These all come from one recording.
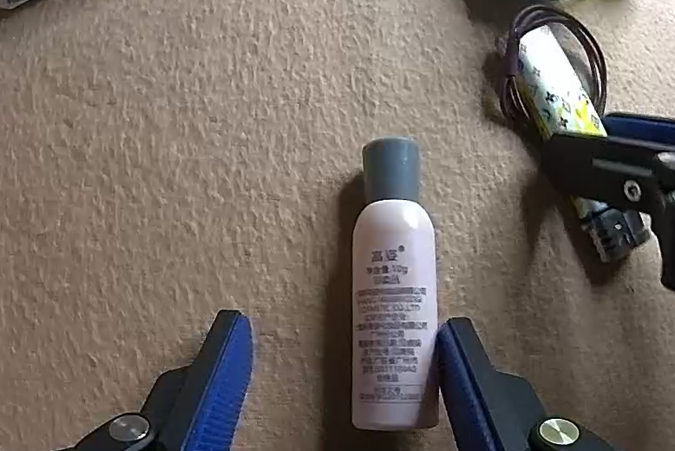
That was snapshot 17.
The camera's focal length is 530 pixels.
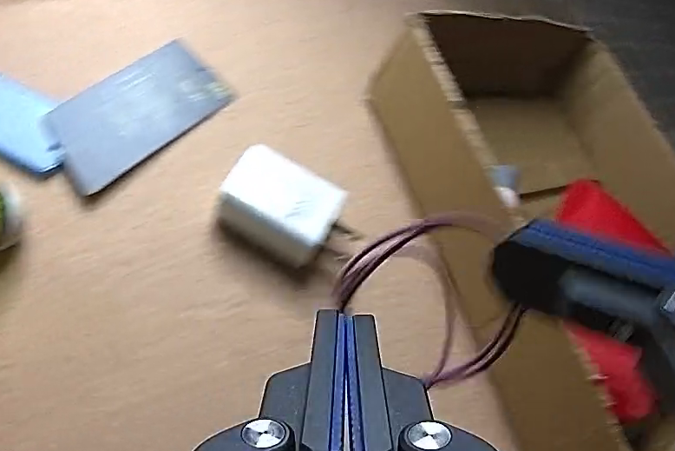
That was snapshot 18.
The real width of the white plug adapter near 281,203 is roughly 50 millimetres.
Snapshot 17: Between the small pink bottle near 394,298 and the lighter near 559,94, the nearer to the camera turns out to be the small pink bottle.
